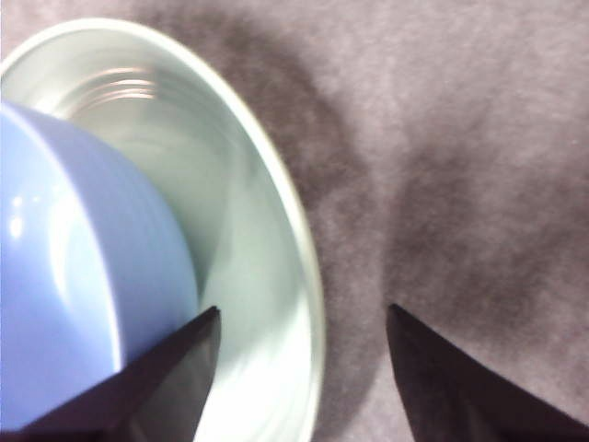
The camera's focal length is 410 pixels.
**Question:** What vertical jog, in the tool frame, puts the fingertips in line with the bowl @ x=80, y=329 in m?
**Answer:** 0.021 meters down.

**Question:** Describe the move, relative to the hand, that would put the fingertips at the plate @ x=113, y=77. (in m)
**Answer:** 0.074 meters left; 0.065 meters up; 0.067 meters forward.

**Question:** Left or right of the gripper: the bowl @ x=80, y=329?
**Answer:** Left.

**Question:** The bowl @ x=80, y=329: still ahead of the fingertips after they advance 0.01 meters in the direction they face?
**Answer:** Yes.

